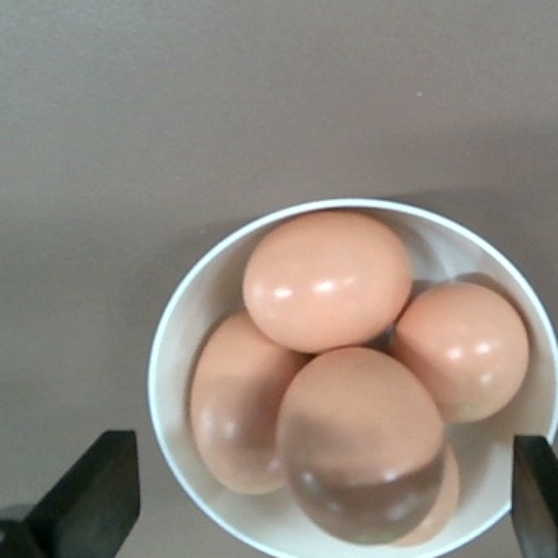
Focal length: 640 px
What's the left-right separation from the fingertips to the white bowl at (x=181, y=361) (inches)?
For the fingers to line up with the white bowl at (x=181, y=361), the hand should shift 1.9 in to the left.
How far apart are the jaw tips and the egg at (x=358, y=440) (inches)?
The straight-line distance between the gripper tips and the egg at (x=358, y=440) is 0.5 in.
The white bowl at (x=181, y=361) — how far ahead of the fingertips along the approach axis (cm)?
The gripper's remaining advance to be level with the white bowl at (x=181, y=361) is 3.2 cm.
